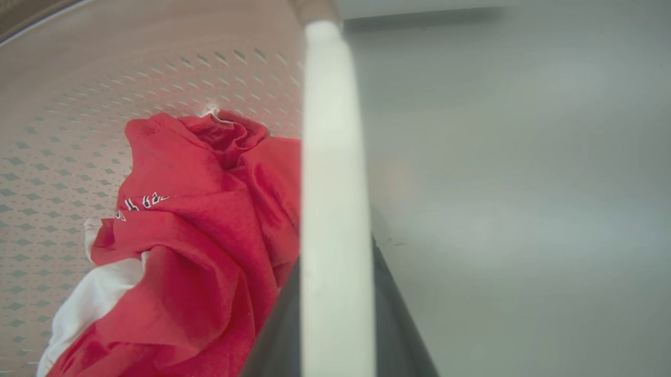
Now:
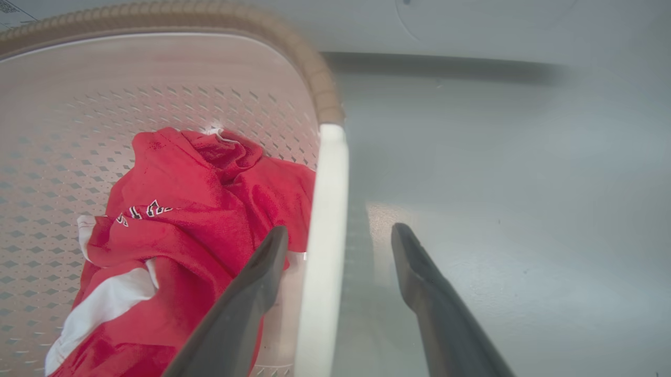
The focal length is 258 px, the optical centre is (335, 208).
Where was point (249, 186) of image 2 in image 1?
moved
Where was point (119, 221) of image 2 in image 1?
moved
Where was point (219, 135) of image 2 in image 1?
moved
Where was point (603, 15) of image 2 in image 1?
out of view
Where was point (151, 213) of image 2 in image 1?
moved
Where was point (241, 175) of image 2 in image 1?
moved
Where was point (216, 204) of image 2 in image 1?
moved
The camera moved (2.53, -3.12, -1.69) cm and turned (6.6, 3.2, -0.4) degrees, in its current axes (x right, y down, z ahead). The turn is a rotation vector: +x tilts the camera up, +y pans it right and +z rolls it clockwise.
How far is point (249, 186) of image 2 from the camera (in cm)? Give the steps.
Same point in image 1: it moved, so can't triangulate
Depth ≈ 19.4 cm
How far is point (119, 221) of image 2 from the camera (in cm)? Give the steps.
Same point in image 1: it moved, so can't triangulate
Depth ≈ 17.8 cm
